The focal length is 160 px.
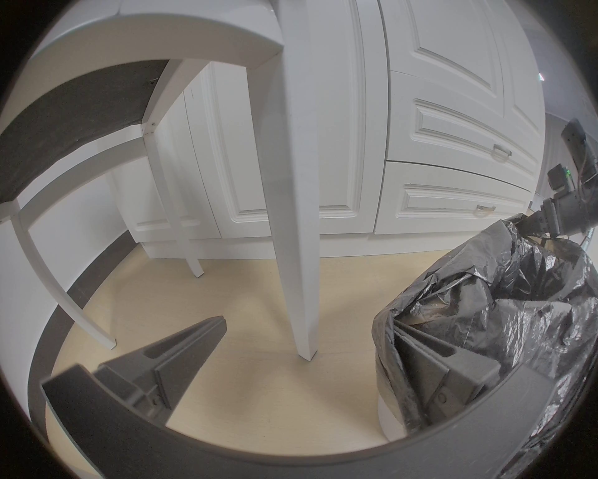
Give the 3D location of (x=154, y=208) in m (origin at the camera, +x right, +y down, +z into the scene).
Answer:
(-0.417, -0.092, 0.364)

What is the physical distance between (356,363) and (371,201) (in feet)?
1.08

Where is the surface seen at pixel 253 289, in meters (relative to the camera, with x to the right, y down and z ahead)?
(-0.111, 0.122, 0.380)

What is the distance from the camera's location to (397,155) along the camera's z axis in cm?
27.8

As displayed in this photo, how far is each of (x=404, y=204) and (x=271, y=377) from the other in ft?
1.48

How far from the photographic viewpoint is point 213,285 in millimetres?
395

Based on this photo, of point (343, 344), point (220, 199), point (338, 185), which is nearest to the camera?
point (343, 344)

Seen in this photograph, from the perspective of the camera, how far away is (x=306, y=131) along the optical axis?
6.8 cm

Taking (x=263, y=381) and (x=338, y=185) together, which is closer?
(x=263, y=381)

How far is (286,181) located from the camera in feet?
0.26

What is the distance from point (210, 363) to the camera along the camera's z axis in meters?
0.23

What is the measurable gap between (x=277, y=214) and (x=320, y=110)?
27.2 centimetres

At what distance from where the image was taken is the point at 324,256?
0.45 m

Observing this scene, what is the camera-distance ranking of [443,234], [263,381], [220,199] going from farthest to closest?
[443,234], [220,199], [263,381]

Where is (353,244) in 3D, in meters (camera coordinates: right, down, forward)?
(0.149, 0.013, 0.422)

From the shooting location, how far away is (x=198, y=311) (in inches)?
12.84

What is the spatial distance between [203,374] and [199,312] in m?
0.15

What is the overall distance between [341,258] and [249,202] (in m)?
0.29

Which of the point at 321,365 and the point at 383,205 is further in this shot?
the point at 383,205

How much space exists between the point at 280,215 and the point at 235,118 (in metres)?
0.29

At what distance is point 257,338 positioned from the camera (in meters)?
0.28

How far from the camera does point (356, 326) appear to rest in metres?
0.28

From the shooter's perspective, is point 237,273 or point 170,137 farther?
point 237,273
